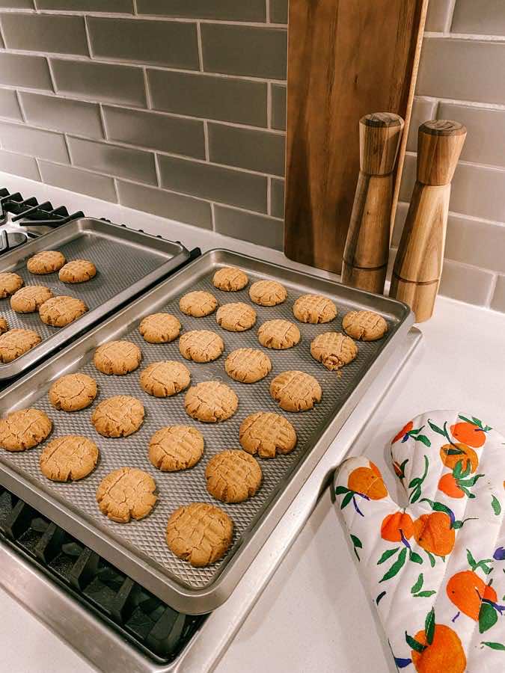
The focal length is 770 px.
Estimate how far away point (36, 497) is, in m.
0.70
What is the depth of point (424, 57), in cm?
84.7
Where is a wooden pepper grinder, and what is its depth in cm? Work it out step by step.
Location: (428, 217)
Edge pixels: (416, 320), (444, 120)
Size in the image = sqrt((444 - 416)^2 + (320 - 120)^2) = 202 px
Actual size: about 22.9 cm
Depth = focal length * actual size / size in the image = 770 * 22.9 / 202 = 87.3 cm
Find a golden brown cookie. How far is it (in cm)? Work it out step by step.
Location: (200, 533)
Edge pixels: (167, 534), (233, 533)
Size in the image = sqrt((233 - 167)^2 + (534 - 533)^2) = 66 px
Actual size: about 5.9 cm
Depth = focal length * actual size / size in the image = 770 * 5.9 / 66 = 68.8 cm
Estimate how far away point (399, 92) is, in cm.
86.4
